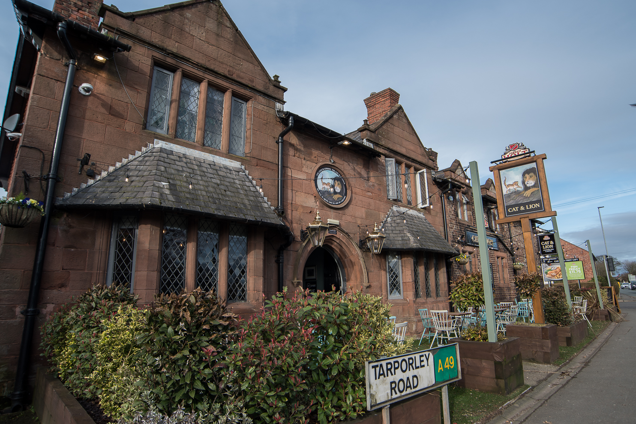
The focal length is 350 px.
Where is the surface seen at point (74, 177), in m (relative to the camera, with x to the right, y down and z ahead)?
(-4.50, -0.63, 6.66)

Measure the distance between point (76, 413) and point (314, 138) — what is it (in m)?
9.08

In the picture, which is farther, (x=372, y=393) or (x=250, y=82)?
(x=250, y=82)

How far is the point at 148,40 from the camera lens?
8.12 m

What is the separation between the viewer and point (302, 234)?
32.7 feet

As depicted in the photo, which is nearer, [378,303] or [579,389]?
[378,303]

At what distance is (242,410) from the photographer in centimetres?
314

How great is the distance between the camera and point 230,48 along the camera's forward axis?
9640 mm

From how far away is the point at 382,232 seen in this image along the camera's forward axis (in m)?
12.3

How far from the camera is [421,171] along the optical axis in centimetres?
1471

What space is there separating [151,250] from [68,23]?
446 cm

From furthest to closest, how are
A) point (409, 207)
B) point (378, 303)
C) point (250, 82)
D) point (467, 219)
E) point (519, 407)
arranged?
point (467, 219)
point (409, 207)
point (250, 82)
point (519, 407)
point (378, 303)

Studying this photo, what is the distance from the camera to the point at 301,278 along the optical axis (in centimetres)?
979

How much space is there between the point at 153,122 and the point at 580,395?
33.2 feet

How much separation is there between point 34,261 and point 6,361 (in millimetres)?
1564

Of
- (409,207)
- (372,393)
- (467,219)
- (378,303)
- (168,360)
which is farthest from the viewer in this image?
(467,219)

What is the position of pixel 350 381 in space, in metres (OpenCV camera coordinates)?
(0.36, 1.84, 3.81)

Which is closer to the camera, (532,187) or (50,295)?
(50,295)

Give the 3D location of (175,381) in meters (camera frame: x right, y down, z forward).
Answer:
(-1.24, 1.47, 3.09)

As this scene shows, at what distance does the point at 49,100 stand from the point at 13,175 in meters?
1.54

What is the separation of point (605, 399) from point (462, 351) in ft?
7.83

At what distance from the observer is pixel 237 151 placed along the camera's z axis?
370 inches

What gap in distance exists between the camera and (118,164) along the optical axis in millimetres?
7248
